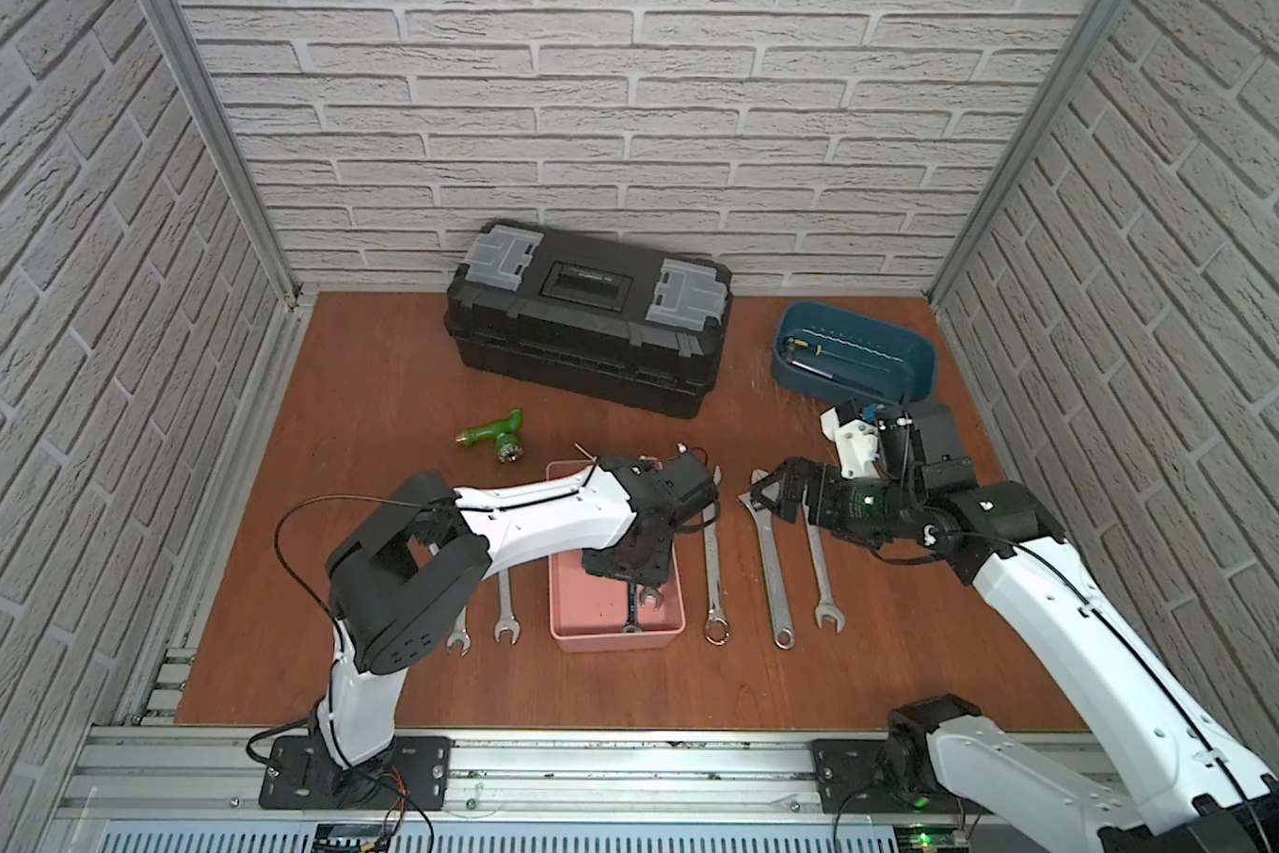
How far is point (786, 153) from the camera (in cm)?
105.9
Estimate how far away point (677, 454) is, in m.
0.736
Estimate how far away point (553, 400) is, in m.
1.078
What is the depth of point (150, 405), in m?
0.874
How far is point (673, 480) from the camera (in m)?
0.717
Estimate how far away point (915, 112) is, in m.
0.999
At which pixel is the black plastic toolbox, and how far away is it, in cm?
(531, 306), 97.2 cm
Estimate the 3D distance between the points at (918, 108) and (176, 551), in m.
1.231
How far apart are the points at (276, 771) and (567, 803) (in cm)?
32.3
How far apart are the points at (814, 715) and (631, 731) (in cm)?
21.6
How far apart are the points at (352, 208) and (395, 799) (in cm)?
84.9
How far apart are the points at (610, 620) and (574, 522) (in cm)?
35.1
